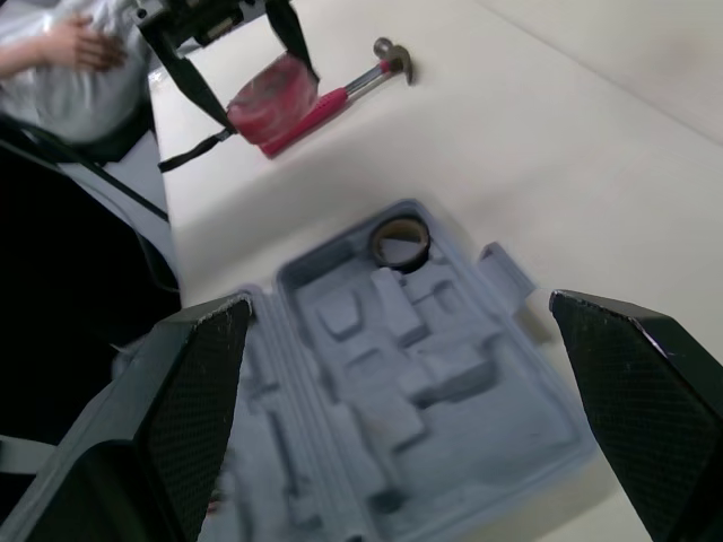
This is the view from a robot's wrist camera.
Looking at this photo, what's the depth of the point at (368, 298)?
29.5 cm
Is the point at (620, 334) nearer than 4 cm to the camera or not? True or false?
false
Depth to the point at (347, 295), please.
30.1 cm
the camera and the point at (374, 184) more than 90 cm apart? True or false?
false
